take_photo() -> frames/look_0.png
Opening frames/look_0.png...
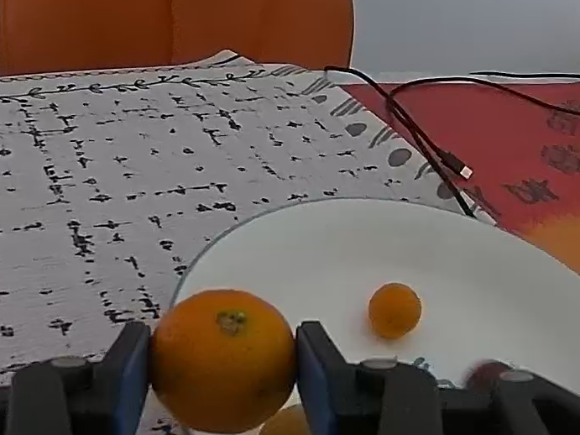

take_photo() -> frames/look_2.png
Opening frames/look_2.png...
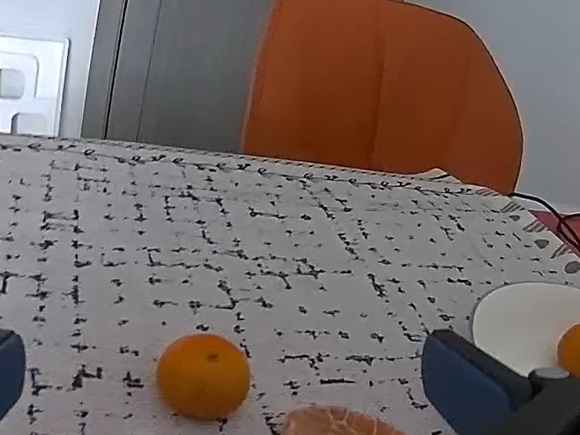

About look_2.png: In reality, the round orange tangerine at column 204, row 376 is 4.4 centimeters wide.
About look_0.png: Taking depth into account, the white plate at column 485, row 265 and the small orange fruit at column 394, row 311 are 6.3 centimeters apart.
